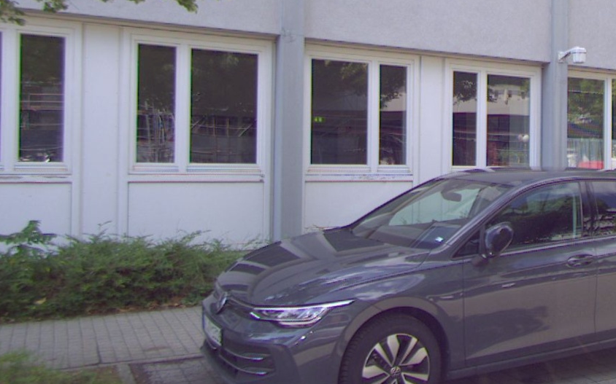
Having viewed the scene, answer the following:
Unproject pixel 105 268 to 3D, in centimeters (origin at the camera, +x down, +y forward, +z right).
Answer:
(70, 767, -191)

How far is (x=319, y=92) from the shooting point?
17900mm

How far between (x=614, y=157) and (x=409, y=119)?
4327 mm

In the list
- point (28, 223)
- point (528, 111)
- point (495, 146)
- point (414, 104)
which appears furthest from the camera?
point (495, 146)

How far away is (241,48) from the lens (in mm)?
10095

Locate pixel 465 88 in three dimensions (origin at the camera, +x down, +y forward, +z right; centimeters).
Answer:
(-196, 1388, 309)

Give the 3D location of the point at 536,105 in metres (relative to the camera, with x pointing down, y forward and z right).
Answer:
(-1.42, 11.72, 3.87)

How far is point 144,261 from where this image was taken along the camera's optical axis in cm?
781

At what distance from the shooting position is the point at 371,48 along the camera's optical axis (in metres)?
10.7

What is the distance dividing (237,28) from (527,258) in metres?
6.29

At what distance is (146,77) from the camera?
54.5 feet

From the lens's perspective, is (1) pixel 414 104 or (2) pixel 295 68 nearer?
(2) pixel 295 68

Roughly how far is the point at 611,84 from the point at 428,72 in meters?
5.36

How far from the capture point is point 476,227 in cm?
457

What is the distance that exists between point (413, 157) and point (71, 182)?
4.65 metres

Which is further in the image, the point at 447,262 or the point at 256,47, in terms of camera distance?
the point at 256,47

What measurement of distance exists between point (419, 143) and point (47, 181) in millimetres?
5013

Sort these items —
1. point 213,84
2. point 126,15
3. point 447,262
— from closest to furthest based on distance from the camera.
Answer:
point 447,262 → point 126,15 → point 213,84

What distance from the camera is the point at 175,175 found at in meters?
9.90

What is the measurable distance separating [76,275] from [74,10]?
3.19 metres

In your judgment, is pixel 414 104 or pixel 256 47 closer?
pixel 256 47

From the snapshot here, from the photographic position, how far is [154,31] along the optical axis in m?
9.71

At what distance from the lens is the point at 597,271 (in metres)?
4.74
